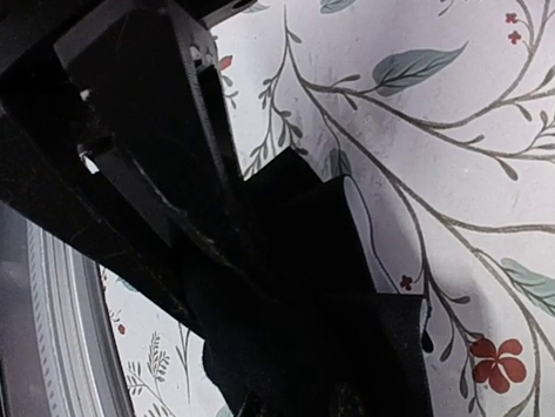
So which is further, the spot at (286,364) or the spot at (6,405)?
the spot at (6,405)
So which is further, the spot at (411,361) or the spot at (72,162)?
the spot at (411,361)
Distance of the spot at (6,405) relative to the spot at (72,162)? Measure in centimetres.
~63.0 centimeters
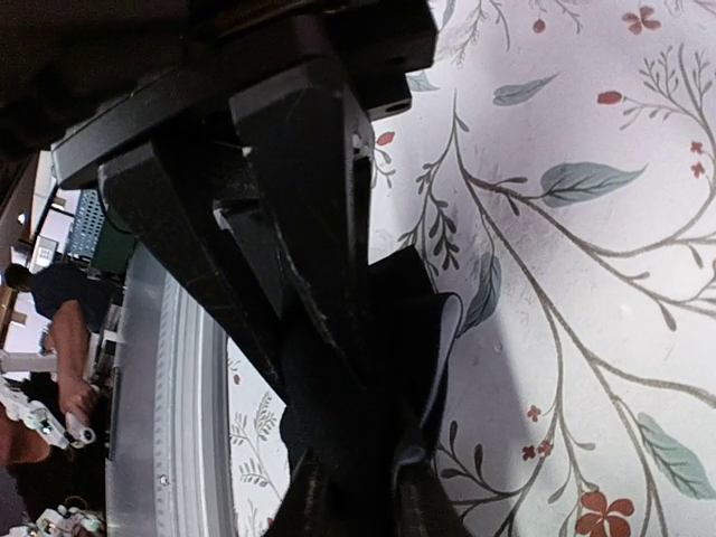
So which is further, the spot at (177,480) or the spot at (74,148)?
the spot at (177,480)
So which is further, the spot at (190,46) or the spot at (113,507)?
the spot at (113,507)
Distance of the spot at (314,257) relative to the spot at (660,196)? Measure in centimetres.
~8.7 centimeters
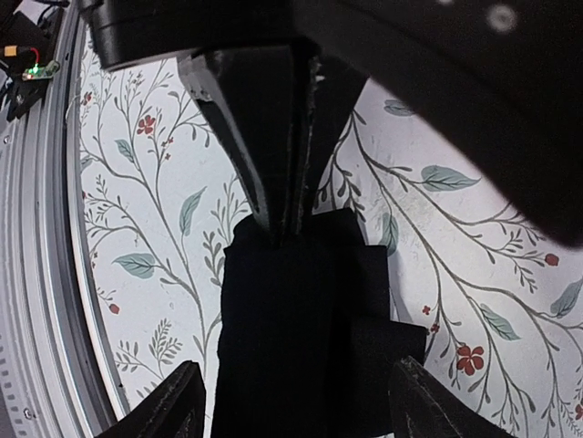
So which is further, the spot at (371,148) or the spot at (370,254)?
the spot at (371,148)
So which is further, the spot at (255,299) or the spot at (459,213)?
the spot at (459,213)
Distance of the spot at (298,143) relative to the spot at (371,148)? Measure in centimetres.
~7.3 centimeters
